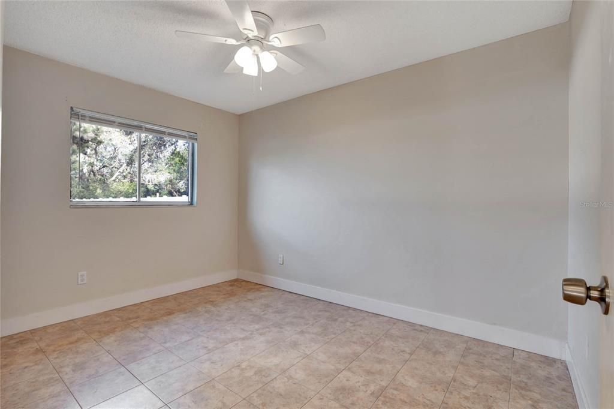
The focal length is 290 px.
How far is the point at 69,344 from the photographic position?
2.32 m

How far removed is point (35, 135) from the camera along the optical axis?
2.61 meters

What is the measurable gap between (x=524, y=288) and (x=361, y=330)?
134 centimetres

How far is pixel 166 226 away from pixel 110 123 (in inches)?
50.8

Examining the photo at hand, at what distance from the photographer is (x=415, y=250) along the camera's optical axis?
275 cm

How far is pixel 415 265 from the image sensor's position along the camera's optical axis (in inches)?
109

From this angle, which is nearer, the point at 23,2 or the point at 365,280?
the point at 23,2

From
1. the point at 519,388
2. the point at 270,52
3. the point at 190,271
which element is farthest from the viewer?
the point at 190,271

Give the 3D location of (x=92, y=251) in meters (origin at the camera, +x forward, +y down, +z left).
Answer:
(2.96, 0.48, 2.20)

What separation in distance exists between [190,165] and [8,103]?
1.75 meters

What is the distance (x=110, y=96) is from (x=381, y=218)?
313cm

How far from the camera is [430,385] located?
1.84m

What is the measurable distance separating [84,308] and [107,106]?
209 cm

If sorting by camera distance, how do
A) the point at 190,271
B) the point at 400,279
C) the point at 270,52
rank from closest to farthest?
the point at 270,52 < the point at 400,279 < the point at 190,271

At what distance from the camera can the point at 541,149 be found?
2191 mm

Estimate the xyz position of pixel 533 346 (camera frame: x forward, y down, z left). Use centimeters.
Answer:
(221, 108, -173)

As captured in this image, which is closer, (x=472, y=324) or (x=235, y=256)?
(x=472, y=324)

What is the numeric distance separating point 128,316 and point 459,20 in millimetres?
3892

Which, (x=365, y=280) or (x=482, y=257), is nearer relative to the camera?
(x=482, y=257)

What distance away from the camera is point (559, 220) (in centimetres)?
213

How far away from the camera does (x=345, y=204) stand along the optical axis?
3.25m

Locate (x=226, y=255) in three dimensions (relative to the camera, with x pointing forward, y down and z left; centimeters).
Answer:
(426, 76, 118)

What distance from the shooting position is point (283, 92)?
138 inches
